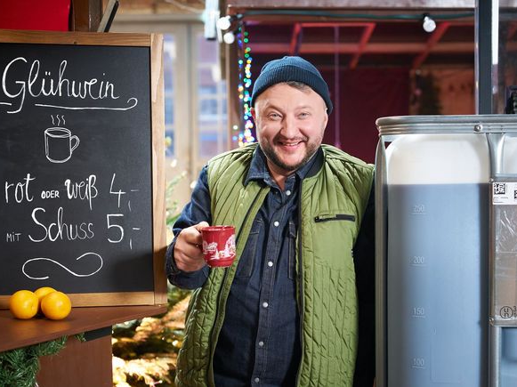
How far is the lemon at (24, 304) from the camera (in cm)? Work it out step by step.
Edge pixels: (9, 304), (39, 304)
Actual size: about 8.4 cm
Size in the image = 39 - 9 = 30 px
Focal length: about 640 px
Depth = focal length * actual size / size in the image = 640 * 8.4 / 30 = 179.2 cm
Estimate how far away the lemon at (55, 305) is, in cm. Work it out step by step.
Edge pixels: (39, 305), (71, 305)
Actual size: about 8.8 cm
Size in the image = 71 - 39 = 32 px
Depth = focal length * actual size / size in the image = 640 * 8.8 / 32 = 176.0 cm
